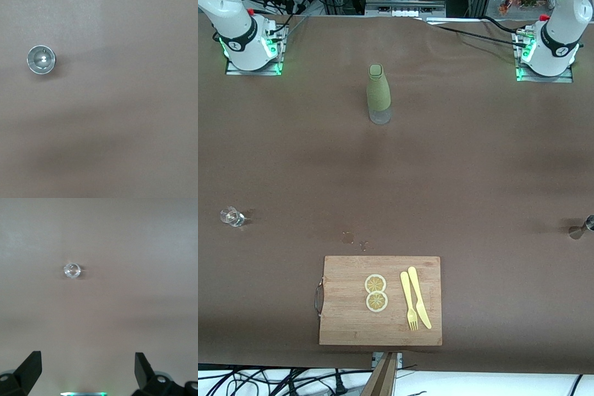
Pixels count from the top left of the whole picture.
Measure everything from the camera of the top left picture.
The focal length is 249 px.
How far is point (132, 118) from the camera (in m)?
0.578
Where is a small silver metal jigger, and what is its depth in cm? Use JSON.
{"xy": [41, 60], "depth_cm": 50.2}
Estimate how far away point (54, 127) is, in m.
0.581
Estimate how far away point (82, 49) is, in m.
0.529
